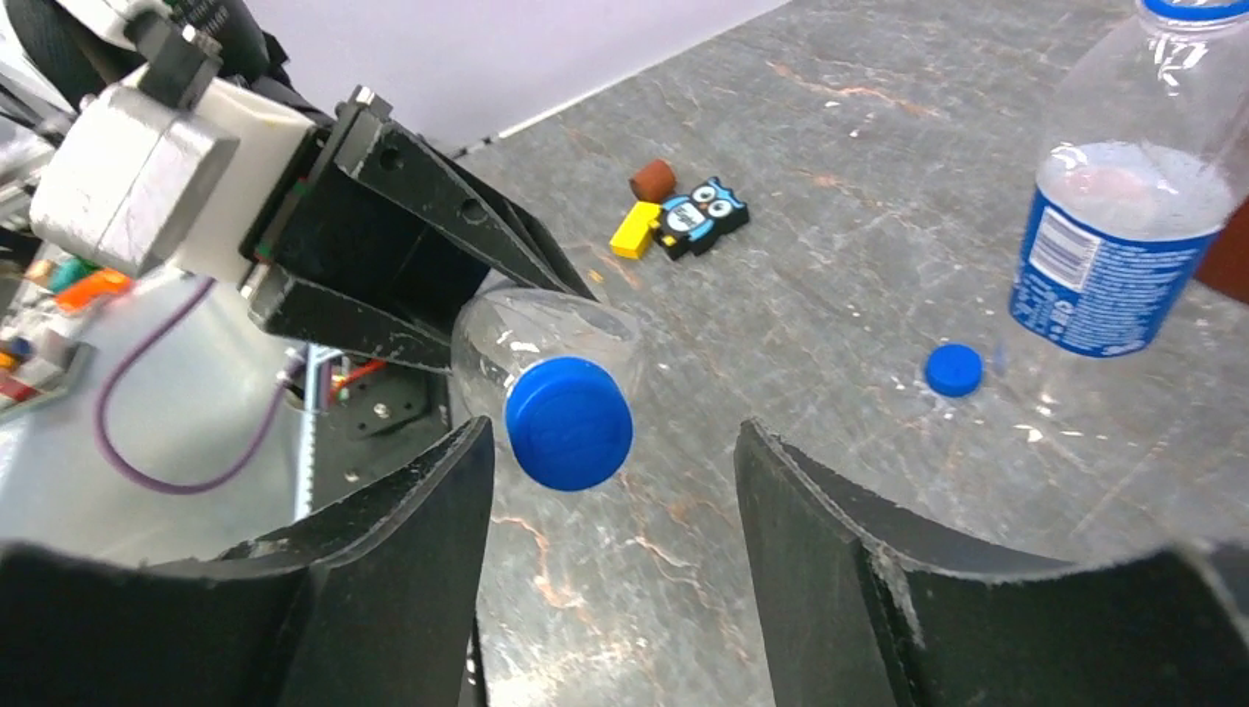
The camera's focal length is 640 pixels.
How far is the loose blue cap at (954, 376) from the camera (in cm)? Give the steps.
True size ≈ 3.2 cm
Edge pixels: (954, 343), (954, 396)
Size in pixels = 396 - 343 = 53 px
Distance from the camera = focal length · true size / size in pixels = 640 · 3.2 / 53 = 38.6 cm
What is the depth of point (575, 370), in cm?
15.1
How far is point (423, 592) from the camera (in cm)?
9.3
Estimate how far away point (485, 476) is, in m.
0.135
